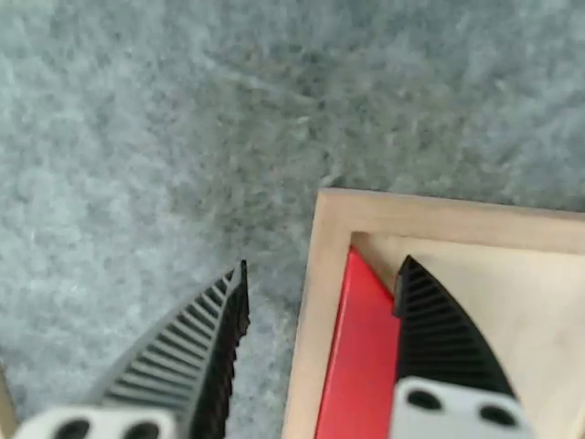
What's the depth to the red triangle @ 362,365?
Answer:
133 mm
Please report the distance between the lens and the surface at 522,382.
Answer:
147 mm
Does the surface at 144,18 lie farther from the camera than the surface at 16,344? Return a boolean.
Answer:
false
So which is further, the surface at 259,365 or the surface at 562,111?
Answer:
the surface at 259,365
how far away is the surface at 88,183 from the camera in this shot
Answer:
127 mm
